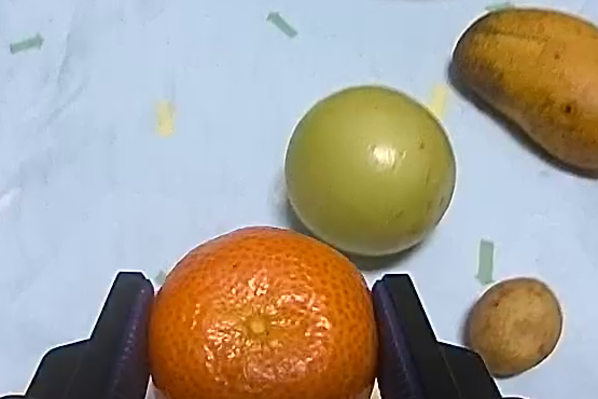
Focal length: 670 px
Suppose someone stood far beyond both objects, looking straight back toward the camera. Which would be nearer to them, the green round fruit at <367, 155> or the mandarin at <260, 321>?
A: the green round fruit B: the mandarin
A
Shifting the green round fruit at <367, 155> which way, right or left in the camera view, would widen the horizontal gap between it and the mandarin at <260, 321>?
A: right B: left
A
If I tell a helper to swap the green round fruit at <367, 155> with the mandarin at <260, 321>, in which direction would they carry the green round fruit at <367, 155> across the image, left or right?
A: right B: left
B
